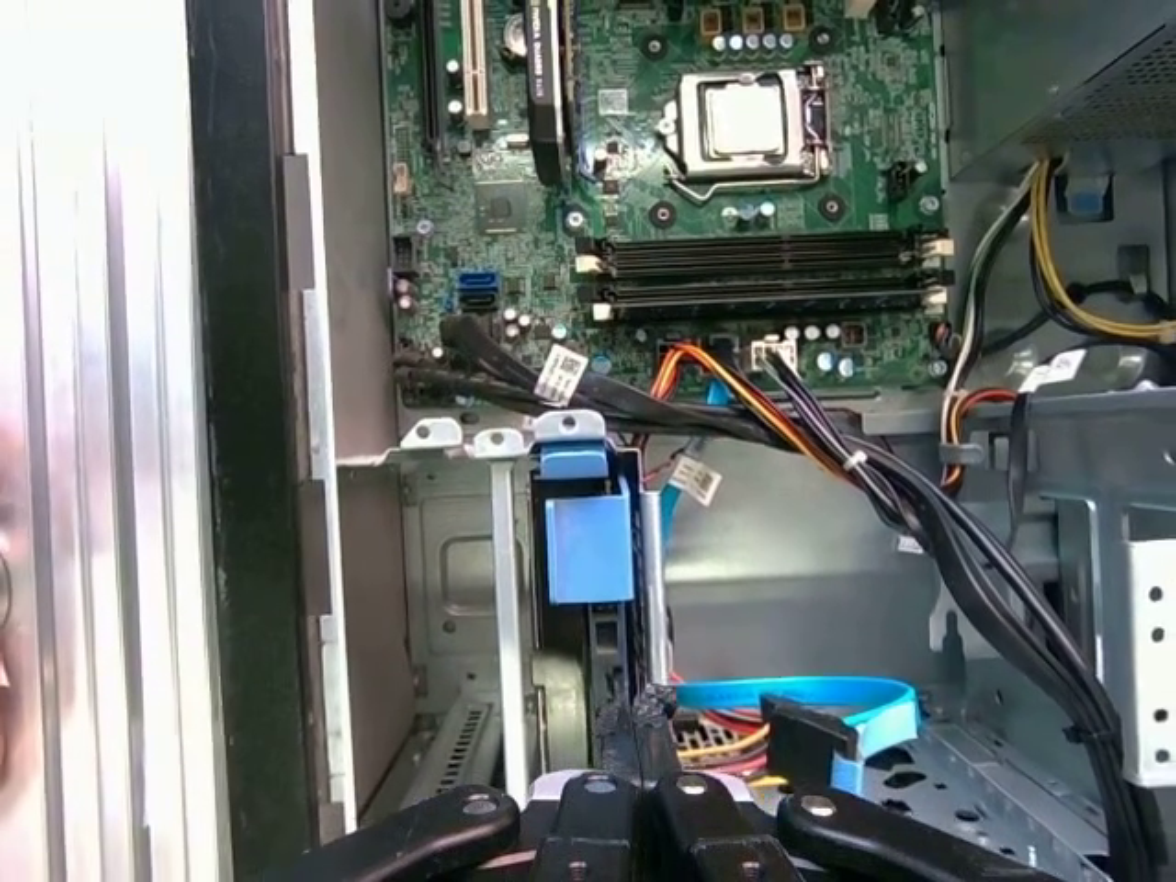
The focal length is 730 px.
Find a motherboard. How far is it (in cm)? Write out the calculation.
Location: (627, 179)
Endpoints: (390, 196), (941, 196)
Apparent span = 941 - 390 = 551 px
Physical span: about 24.5 cm
Distance from the camera = focal length * physical span / apparent span = 730 * 24.5 / 551 = 32.5 cm
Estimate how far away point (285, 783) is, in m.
0.164
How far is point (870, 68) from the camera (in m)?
0.321
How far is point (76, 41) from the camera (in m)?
0.337
